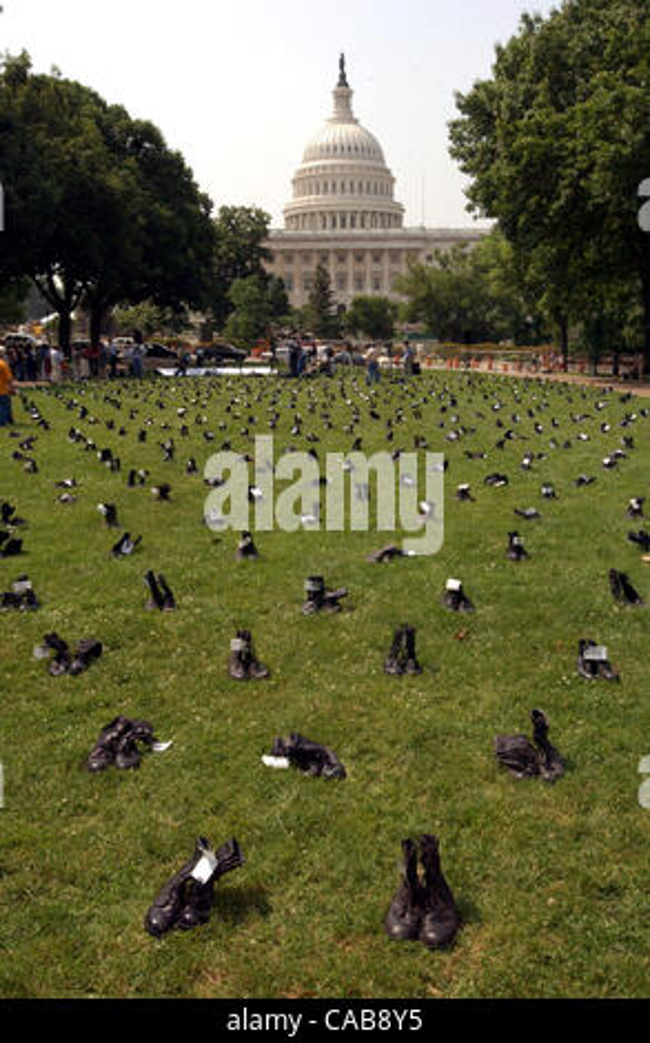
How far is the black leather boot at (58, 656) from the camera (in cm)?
692.2
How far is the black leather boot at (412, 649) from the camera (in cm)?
678.9
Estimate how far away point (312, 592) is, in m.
8.234
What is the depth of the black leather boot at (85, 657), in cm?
698.4
